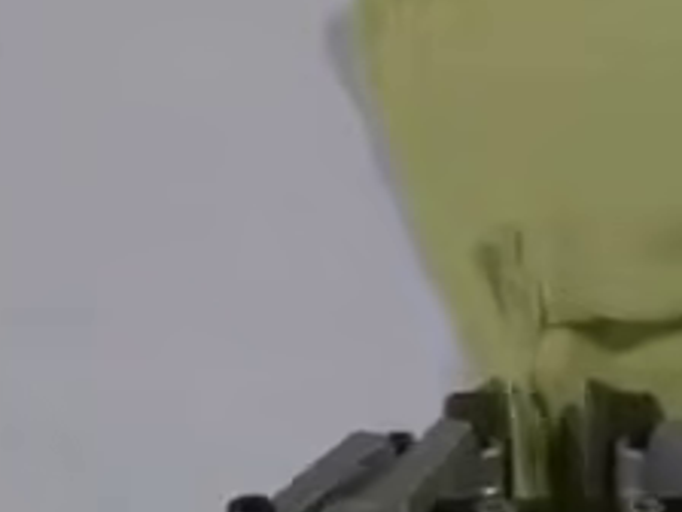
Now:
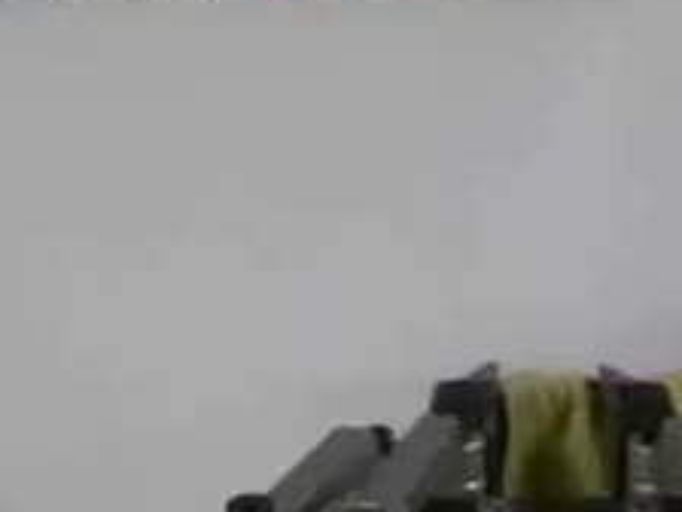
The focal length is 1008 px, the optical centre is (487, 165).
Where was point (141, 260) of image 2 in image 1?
out of view
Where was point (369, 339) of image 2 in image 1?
out of view
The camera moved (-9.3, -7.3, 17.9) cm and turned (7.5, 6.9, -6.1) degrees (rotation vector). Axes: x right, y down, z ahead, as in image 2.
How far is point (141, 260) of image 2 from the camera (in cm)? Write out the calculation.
Same point in image 1: out of view, so can't triangulate
Depth: about 26.4 cm
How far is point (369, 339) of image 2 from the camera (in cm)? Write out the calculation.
Same point in image 1: out of view, so can't triangulate
Depth: about 24.7 cm
